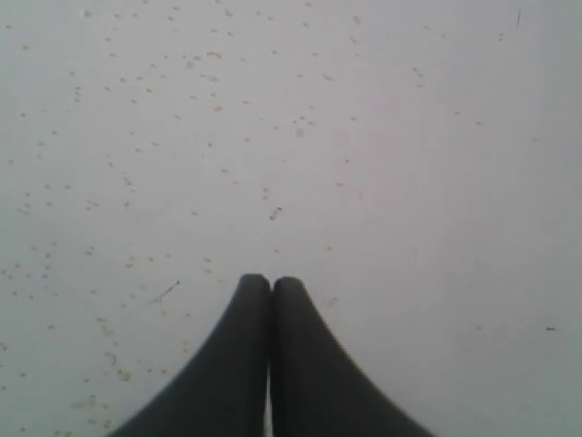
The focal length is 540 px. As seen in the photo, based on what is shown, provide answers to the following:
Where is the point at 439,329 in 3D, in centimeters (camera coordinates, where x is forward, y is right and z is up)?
(26.7, 7.1, -5.3)

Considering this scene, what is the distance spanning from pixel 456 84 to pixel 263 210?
119 millimetres

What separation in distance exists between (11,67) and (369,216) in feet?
0.648

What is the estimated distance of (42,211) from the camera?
0.872ft

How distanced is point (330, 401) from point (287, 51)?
0.232 meters

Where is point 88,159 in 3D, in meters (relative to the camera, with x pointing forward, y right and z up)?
(0.270, -0.101, 0.030)

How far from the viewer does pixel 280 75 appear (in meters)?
0.279

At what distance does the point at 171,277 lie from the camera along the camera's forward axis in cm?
26.4

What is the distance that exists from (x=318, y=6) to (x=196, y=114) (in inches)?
3.39

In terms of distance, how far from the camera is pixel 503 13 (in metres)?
0.286

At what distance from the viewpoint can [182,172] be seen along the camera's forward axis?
10.66 inches

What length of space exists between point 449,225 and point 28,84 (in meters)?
0.224

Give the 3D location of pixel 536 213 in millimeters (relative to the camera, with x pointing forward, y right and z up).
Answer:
(275, 122, 3)

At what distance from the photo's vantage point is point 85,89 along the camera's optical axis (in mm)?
274

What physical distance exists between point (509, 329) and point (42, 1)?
0.288m

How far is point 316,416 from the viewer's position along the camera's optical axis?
74 millimetres

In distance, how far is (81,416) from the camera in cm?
25.5

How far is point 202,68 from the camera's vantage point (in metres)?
0.278
